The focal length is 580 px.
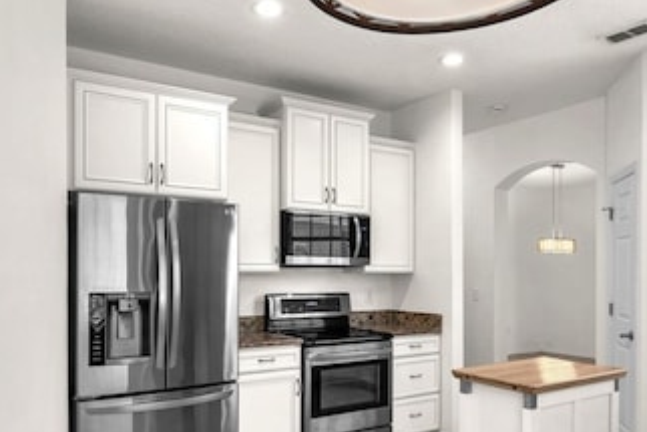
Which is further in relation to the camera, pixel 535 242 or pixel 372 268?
pixel 535 242

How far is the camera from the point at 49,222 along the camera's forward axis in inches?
108

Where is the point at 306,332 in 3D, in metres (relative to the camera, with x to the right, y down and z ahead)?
(-0.13, 0.89, 4.28)

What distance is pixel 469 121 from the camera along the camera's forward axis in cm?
557

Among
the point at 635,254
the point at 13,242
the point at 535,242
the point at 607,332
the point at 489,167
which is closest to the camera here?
the point at 13,242

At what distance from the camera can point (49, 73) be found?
2819 millimetres

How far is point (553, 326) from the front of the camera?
30.7 ft

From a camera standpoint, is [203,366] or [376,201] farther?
[376,201]

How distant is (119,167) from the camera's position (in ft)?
10.6

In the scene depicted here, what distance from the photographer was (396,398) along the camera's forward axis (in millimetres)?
4174

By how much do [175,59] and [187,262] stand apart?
151cm

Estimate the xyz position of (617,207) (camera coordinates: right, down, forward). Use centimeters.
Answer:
(213, -5, 415)

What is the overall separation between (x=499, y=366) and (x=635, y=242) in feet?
5.62

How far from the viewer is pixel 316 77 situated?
432 centimetres

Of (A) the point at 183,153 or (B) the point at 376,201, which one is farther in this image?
(B) the point at 376,201

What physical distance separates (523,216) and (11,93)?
860cm

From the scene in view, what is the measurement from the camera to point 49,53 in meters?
2.83

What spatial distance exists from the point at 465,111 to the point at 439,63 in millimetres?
1313

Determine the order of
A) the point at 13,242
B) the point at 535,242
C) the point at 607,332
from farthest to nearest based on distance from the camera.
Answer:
the point at 535,242, the point at 607,332, the point at 13,242

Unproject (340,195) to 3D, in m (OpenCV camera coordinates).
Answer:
(0.13, -0.14, 4.31)

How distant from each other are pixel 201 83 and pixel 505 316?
3957 mm

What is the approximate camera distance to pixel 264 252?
4.04 meters

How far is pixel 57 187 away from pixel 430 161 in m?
2.86
